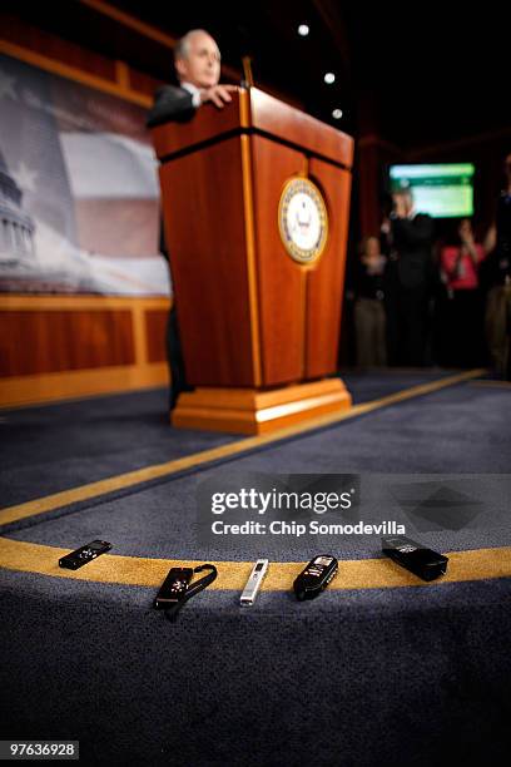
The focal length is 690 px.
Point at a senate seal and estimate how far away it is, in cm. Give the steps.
Position in the image: (302, 219)
Edges: (298, 177), (307, 262)
Span in the image = √((307 − 298)² + (262 − 177)²) = 85 px
True span ≈ 36.0 cm
Depth = focal length × true span ÷ span in the image = 690 × 36.0 ÷ 85 = 292.2 cm
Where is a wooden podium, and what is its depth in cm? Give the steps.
Position in the image: (253, 261)
Edges: (248, 90), (261, 431)
Span in the image = √((261 − 248)² + (431 − 90)²) = 341 px
True span ≈ 137.7 cm
Depth = focal length × true span ÷ span in the image = 690 × 137.7 ÷ 341 = 278.6 cm
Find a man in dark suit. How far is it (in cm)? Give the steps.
Position in the image: (184, 108)
Edges: (169, 405), (196, 29)
Span in the image = √((196 − 169)² + (405 − 29)²) = 377 px
True span ≈ 155.8 cm
Depth = focal length × true span ÷ span in the image = 690 × 155.8 ÷ 377 = 285.2 cm
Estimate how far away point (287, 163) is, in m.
2.735
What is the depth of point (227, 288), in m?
2.721
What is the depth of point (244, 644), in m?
1.501
